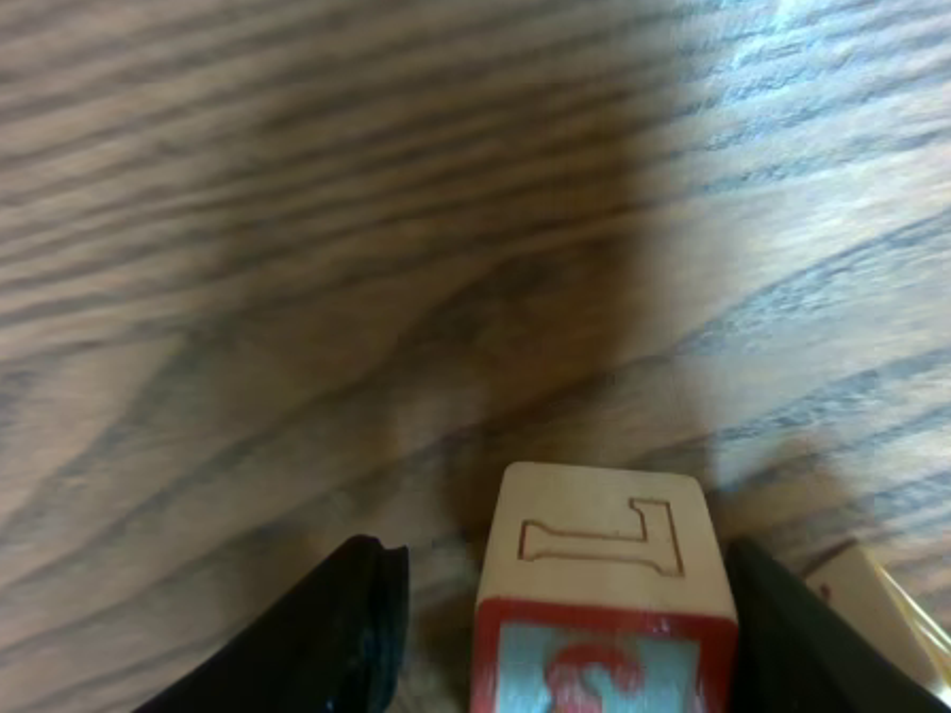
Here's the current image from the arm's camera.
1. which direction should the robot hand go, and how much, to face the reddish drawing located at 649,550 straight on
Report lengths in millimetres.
right: 15 millimeters, up: 10 millimeters
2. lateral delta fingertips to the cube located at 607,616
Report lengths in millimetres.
right: 9 millimeters
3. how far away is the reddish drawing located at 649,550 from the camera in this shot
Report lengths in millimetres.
about 86 millimeters
